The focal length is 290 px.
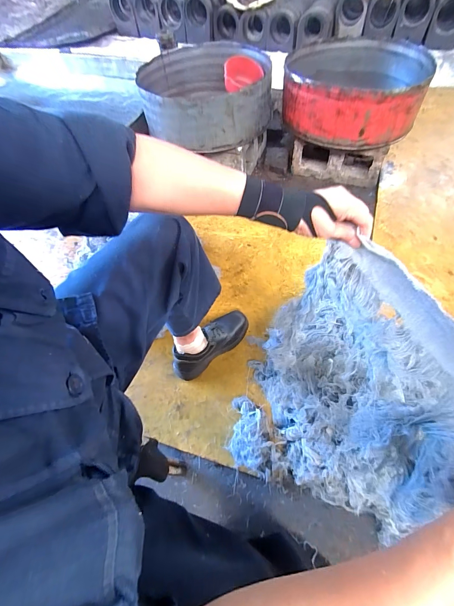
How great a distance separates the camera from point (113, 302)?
1.628ft

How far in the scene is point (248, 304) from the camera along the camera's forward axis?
1002 mm

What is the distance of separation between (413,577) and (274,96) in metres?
2.018

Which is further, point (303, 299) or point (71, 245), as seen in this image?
point (71, 245)

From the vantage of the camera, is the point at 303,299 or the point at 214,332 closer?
the point at 303,299

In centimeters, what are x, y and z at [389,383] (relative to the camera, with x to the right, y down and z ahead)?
(22.6, 11.3, 39.2)

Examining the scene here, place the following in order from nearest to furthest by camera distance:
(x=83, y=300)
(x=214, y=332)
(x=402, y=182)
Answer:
1. (x=83, y=300)
2. (x=214, y=332)
3. (x=402, y=182)

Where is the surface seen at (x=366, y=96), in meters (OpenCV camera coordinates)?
(0.475, -0.696, 0.970)

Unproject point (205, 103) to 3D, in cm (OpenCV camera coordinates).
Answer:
(-7.3, -71.9, 106.8)

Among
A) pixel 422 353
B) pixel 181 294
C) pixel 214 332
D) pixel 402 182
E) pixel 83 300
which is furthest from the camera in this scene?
pixel 402 182

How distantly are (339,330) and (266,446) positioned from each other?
0.341 metres

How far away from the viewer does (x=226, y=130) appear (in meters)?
1.178

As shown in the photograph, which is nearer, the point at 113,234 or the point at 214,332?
the point at 113,234

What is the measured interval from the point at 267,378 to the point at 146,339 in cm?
39.3

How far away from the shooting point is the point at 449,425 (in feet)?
1.102

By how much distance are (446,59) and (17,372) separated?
9.046ft

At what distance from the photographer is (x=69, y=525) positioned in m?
0.176

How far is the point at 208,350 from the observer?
82.1 centimetres

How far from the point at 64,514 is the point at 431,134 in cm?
192.1

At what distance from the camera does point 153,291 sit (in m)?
0.518

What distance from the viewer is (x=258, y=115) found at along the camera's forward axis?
119.4 centimetres

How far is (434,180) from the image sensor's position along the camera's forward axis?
1.231 meters

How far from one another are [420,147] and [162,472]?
1707 millimetres
